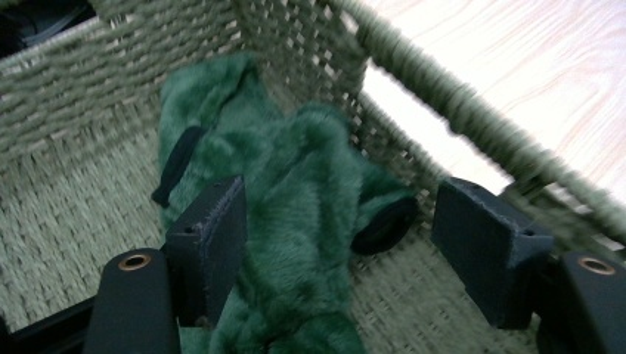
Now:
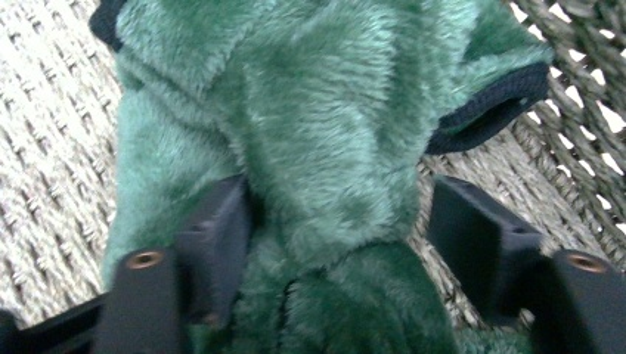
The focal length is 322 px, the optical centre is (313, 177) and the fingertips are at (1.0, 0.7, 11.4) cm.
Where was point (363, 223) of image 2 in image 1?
[311, 298]
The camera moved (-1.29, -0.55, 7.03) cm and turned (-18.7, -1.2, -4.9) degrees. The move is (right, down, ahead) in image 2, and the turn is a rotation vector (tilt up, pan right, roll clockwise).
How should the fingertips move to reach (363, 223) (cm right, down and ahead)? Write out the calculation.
Match in image 1: (311, 298)
Lens distortion: small
Without the rotation = (311, 298) rotated by (18.7, 1.2, 4.9) degrees = (312, 187)
Shift in x = 312 - 363 = -51 px
Pixels from centre = 312 - 313 = -1 px
Depth = (focal length * move right - pixels from centre * move ahead) / shift = (322 * (-1.29) - (-1) * 7.03) / (-51) = (-415.38 - (-7.03)) / (-51) = -408.35 / (-51) = 8.0 cm
Right of the camera = (x - centre x) * depth / focal length = (363 - 313) * 8.0 / 322 = 1.2 cm
Down from the camera = (y - centre y) * depth / focal length = (223 - 177) * 8.0 / 322 = 1.1 cm
From the fingertips = (right, down, depth) - fingertips = (1.2, 1.1, 8.0) - (1.0, 0.7, 11.4) = (0.2, 0.4, -3.4) cm
Between the fingers? maybe
